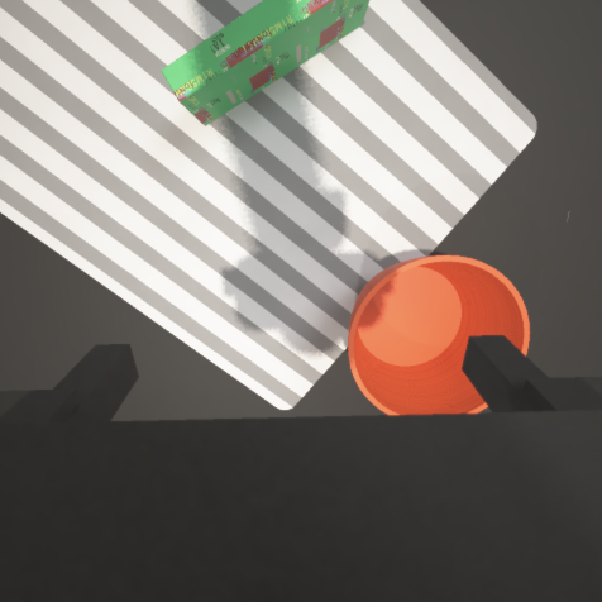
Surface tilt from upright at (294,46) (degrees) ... 0
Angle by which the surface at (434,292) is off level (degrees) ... 0
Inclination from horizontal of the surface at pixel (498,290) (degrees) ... 82
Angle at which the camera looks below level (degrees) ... 76
